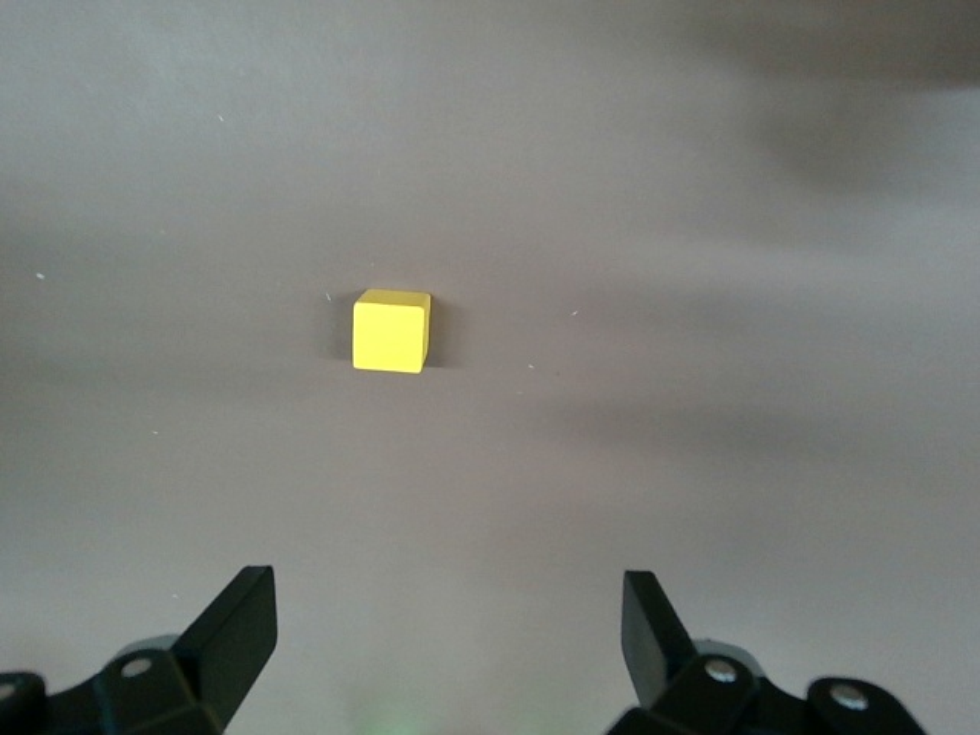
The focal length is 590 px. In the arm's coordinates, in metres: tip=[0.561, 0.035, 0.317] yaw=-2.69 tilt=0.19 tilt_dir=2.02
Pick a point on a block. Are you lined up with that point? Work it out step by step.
Block: at (389, 317)
Spot straight below the gripper: (476, 324)
Gap right in the picture: about -0.060 m
Gap up in the picture: about 0.017 m
Picture right, in the arm's axes = (cos(yaw), sin(yaw)) = (cos(-2.69), sin(-2.69)) = (-0.900, -0.436)
Picture up, in the arm's axes = (-sin(yaw), cos(yaw)) = (0.436, -0.900)
Move = gap right * picture right + gap up * picture up = -0.060 * (-0.900, -0.436) + 0.017 * (0.436, -0.900) = (0.061, 0.011) m
Target = tip + move = (0.561, 0.035) + (0.061, 0.011) = (0.622, 0.046) m
Length of the move = sqrt(0.061^2 + 0.011^2) = 0.062 m
Lined up (within 0.02 m)? 0.062 >= 0.02, so no
